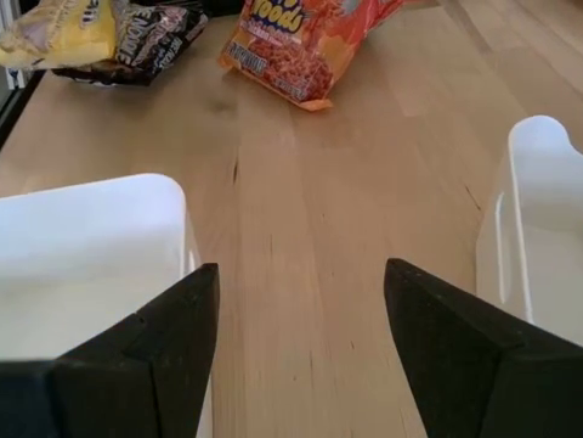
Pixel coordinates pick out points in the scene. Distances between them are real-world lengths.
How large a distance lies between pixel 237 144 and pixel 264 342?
17.7cm

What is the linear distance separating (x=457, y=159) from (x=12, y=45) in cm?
40.8

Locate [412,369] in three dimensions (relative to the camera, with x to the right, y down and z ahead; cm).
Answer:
(2.8, 3.5, 9.3)

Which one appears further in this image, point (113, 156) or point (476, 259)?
point (113, 156)

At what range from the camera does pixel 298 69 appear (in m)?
0.345

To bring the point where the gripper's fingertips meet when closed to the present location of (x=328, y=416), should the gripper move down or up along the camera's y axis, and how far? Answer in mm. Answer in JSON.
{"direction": "down", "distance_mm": 79}

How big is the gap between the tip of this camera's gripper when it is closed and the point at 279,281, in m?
0.139

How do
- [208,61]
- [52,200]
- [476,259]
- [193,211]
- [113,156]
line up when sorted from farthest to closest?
[208,61] > [113,156] > [193,211] > [476,259] > [52,200]

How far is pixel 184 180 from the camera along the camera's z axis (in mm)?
310

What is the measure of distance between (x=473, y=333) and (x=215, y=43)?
459 millimetres

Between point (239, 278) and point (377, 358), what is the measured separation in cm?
9.3

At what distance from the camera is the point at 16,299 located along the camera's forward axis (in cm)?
24.5

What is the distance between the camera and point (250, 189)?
0.982 feet

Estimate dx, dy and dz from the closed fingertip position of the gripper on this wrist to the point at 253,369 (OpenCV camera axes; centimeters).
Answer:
(-2.3, 6.2, 10.3)

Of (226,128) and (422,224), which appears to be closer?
(422,224)

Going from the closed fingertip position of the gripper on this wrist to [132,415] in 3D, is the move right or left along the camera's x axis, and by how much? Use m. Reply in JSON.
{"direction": "left", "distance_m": 0.023}

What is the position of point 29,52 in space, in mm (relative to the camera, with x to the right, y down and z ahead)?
(-246, -156, 350)

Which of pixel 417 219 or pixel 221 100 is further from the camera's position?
pixel 221 100

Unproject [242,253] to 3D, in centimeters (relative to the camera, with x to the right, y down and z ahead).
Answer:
(-3.3, 2.3, 26.1)

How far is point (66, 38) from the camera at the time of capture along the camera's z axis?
348 millimetres

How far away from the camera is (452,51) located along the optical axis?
403mm

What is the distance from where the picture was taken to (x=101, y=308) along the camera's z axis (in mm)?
239

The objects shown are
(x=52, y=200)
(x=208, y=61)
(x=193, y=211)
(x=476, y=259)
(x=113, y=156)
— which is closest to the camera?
(x=52, y=200)

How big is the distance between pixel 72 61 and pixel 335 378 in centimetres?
35.9

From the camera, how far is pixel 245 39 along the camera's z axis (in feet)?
1.225

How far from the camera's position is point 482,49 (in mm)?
400

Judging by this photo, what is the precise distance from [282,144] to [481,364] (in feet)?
0.913
